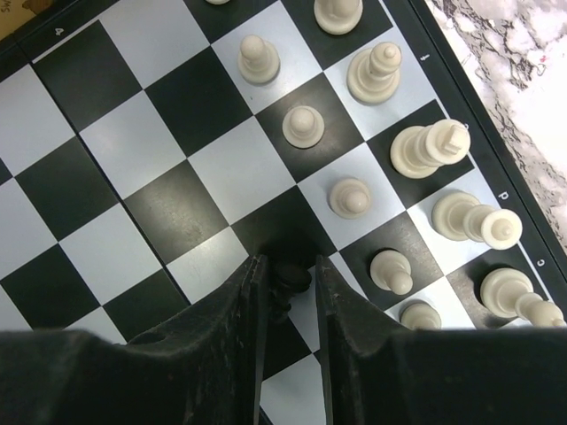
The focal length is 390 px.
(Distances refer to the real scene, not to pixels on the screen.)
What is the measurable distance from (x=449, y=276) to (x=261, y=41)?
0.372 ft

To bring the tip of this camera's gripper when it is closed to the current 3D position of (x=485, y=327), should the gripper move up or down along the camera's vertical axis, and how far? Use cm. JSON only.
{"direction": "down", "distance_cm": 2.7}

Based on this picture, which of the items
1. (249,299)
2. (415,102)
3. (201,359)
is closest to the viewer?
(201,359)

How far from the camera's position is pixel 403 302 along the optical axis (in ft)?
0.505

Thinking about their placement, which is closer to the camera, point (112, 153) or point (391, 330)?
point (391, 330)

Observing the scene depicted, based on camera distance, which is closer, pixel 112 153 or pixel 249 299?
pixel 249 299

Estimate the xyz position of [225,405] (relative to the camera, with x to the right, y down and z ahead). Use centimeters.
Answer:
(-1.0, 3.5, 6.9)

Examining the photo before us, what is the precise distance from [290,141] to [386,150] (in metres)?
0.038

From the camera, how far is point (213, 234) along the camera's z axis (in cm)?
15.6

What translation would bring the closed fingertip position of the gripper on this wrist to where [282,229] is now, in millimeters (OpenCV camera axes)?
(-3, -13, 5)

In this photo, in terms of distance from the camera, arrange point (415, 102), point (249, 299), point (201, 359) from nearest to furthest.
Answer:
point (201, 359) → point (249, 299) → point (415, 102)

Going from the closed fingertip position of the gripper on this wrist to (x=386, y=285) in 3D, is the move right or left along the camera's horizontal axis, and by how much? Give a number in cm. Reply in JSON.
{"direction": "right", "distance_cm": 3.7}

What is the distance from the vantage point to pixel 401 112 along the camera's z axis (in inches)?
5.75

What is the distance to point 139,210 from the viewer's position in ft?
0.517

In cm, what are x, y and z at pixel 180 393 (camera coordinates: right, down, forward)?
(-1.4, 2.5, 5.3)

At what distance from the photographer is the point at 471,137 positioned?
0.146 m

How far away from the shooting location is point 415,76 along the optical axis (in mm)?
144

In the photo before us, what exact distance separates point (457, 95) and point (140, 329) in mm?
159

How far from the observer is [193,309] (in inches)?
3.67

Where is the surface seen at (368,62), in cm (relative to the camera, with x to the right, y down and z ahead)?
(2.9, -5.2, 13.2)

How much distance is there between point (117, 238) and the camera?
0.523ft

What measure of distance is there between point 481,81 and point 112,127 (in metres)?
0.154

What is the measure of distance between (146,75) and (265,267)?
0.089 metres

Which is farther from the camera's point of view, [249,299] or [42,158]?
[42,158]

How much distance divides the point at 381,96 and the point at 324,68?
0.97 inches

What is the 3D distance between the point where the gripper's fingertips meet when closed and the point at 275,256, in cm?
0.9

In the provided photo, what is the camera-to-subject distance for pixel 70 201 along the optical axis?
15.9 cm
